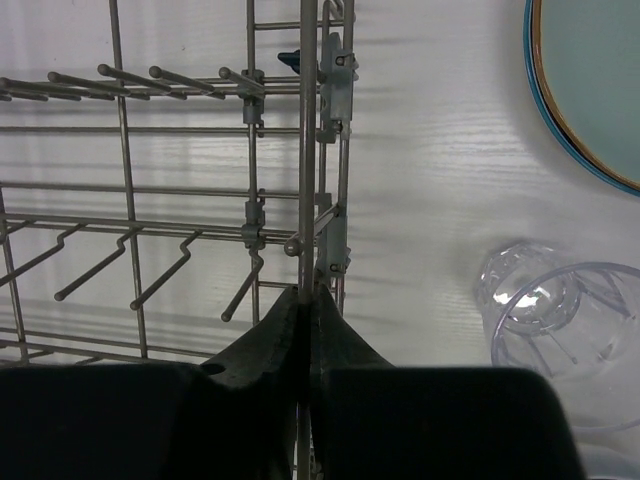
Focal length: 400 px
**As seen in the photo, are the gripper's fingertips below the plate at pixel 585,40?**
Yes.

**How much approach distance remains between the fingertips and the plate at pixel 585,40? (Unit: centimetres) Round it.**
Approximately 13 centimetres.

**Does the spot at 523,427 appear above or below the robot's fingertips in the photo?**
In the photo, the spot at 523,427 is below the robot's fingertips.

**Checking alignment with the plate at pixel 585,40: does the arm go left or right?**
That's right.

